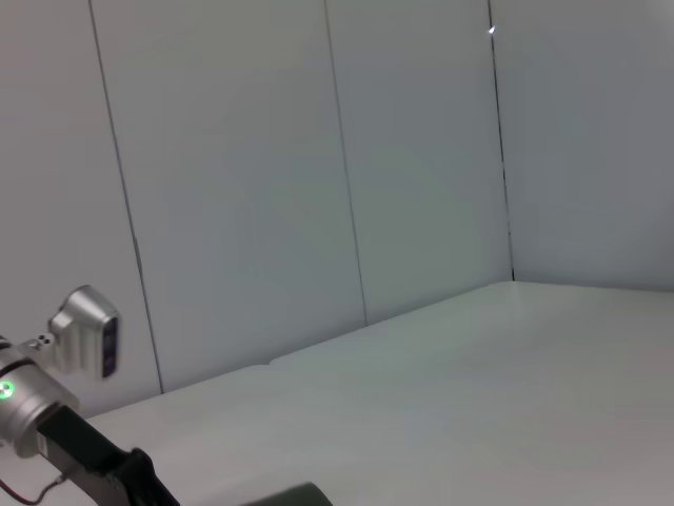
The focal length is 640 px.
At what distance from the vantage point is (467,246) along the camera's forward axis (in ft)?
4.19

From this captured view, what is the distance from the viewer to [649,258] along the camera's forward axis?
107.8cm

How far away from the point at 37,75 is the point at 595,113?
0.87 m

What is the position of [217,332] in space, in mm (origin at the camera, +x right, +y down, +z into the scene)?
(-193, 119, 982)

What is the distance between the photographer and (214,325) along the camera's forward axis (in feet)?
3.21

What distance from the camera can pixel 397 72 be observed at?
3.784 ft

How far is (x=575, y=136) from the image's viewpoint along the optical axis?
3.768 feet

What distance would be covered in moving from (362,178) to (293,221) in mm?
160

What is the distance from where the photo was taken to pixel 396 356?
3.051ft

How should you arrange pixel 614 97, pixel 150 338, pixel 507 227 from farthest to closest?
pixel 507 227 → pixel 614 97 → pixel 150 338

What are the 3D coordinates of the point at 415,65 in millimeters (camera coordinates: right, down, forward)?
(133, -347, 1176)

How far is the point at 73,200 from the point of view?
2.812 feet

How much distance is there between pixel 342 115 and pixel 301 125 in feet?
0.28

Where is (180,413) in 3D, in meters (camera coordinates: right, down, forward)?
(-0.209, 0.205, 0.827)

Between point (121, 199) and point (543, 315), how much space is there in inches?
26.36

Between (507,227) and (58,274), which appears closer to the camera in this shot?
(58,274)

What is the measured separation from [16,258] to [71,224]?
0.08m

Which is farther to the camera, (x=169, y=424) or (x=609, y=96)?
(x=609, y=96)

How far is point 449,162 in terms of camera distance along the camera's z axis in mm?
1237

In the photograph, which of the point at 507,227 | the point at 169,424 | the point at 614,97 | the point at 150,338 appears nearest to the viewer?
the point at 169,424

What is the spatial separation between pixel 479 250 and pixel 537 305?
22.8cm

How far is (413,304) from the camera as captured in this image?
3.957ft

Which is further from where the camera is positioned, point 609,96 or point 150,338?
point 609,96
